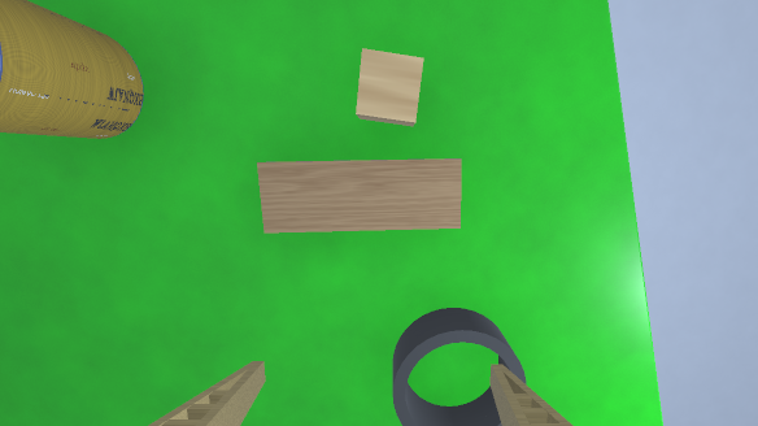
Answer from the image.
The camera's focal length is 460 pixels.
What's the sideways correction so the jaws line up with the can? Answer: left by 16.1 cm
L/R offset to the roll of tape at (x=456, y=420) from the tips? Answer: right by 4.4 cm
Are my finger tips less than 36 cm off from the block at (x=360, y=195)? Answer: yes
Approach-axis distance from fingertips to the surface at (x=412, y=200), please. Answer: around 16.4 cm
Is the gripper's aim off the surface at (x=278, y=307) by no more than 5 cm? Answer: no
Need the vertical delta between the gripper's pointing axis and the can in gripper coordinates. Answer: up by 10.3 cm
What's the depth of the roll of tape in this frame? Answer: around 35.5 cm
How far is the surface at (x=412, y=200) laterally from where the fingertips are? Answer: right by 1.0 cm
